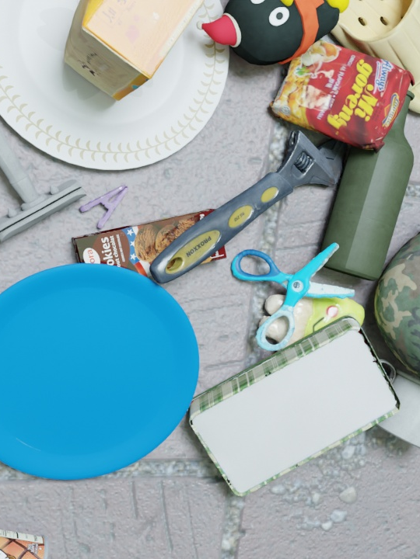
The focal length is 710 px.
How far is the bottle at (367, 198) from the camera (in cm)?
77.5
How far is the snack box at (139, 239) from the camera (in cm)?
70.9
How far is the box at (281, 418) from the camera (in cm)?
75.4
